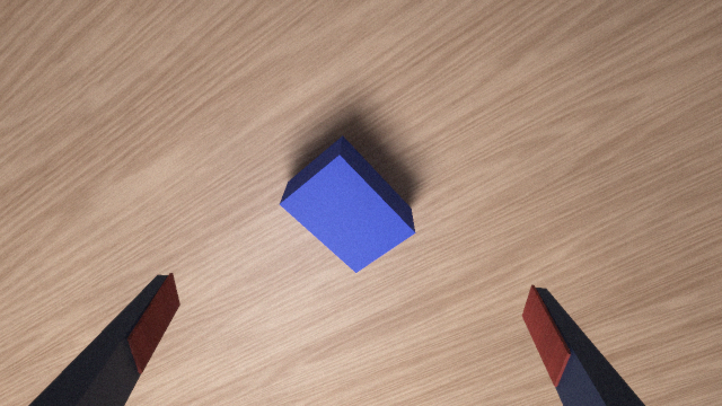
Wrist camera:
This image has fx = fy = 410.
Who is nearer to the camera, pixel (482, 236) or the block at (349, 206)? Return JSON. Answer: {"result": "block at (349, 206)"}
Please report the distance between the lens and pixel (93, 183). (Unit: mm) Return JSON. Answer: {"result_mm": 195}
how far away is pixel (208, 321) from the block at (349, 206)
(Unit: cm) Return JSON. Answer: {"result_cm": 12.7}
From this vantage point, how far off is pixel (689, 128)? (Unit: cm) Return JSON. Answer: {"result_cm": 17.5}
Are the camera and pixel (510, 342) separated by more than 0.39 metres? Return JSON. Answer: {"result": false}
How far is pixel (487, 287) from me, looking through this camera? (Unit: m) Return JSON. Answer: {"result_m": 0.222}
